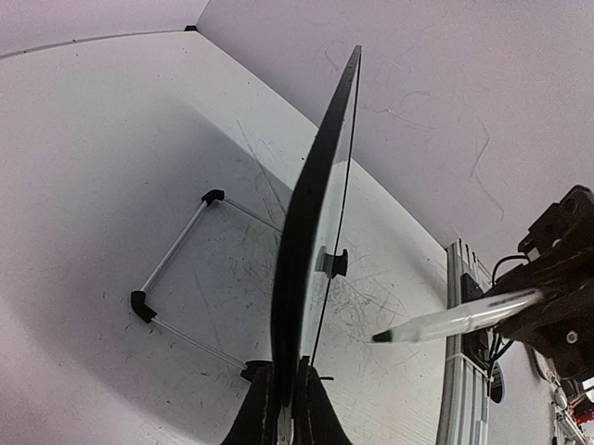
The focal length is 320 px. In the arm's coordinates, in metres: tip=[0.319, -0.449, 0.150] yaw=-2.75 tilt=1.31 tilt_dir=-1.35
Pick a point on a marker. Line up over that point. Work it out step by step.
Marker: at (479, 314)
Going straight down, the gripper lands at: (176, 420)
Error right in the image ≈ 0.052 m
Error up in the image ≈ 0.013 m
Image right, in the arm's axes = (cos(yaw), sin(yaw)) = (cos(-2.75), sin(-2.75)) = (-0.924, -0.382)
Image up, in the arm's axes = (-sin(yaw), cos(yaw)) = (0.382, -0.924)
Move = error right · image right + error up · image up = 0.052 · (-0.924, -0.382) + 0.013 · (0.382, -0.924) = (-0.043, -0.032) m
Goal = tip + move = (0.319, -0.449) + (-0.043, -0.032) = (0.276, -0.481) m
Length of the move = √((-0.043)² + (-0.032)²) = 0.054 m
Lined up to begin with (within 0.02 m)? 0.054 ≥ 0.02, so no
